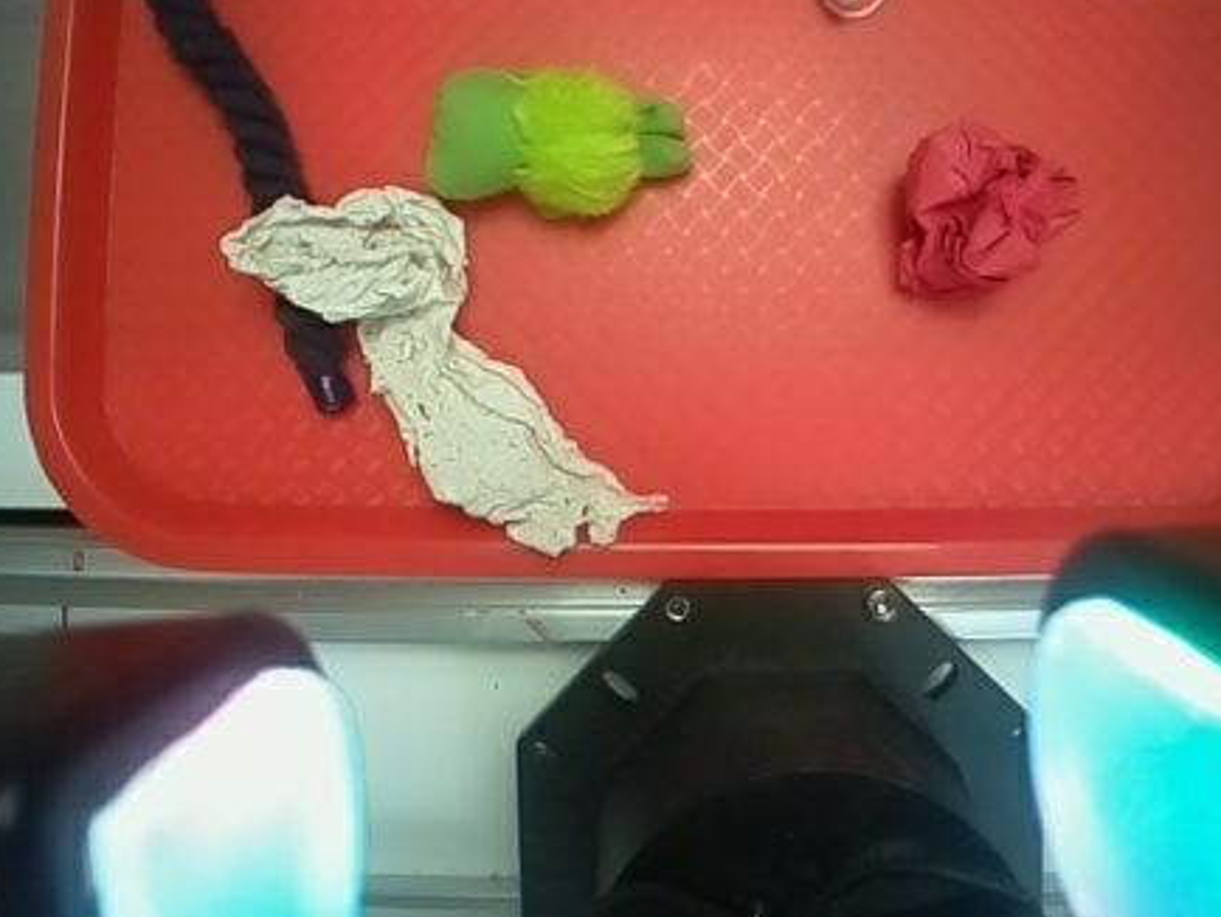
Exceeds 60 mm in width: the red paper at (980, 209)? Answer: No.
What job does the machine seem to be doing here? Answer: Probably picking up assorted objects
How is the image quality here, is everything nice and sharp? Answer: It's a little soft, and the shiny parts in the lower corners are blurry and overexposed.
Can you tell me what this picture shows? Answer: A red tray seen from above holds a dark rope, a fuzzy green toy-like object, a wrinkled whitish strip and a crumpled red ball, with parts of a gripper along the bottom.
